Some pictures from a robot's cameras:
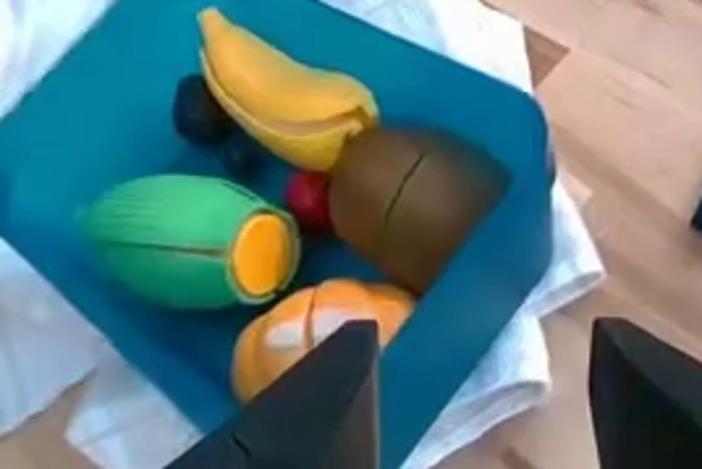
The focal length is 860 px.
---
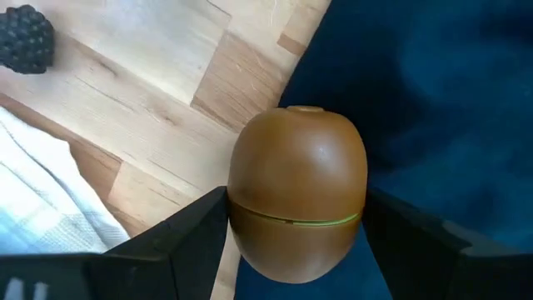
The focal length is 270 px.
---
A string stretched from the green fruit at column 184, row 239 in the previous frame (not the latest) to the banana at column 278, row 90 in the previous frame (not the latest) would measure 7 centimetres.
